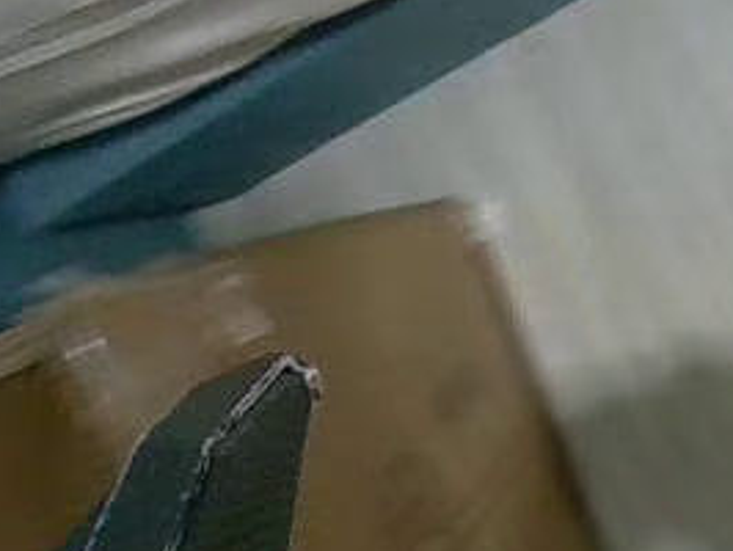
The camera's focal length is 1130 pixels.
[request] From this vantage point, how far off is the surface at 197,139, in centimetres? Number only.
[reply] 53.2
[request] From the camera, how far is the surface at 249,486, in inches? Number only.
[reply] 3.7
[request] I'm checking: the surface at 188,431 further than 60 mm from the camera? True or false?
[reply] True.
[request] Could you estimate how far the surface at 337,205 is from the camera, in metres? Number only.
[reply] 0.694
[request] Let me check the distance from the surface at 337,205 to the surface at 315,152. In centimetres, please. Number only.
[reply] 3.4
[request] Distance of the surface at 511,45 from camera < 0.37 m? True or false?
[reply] False.
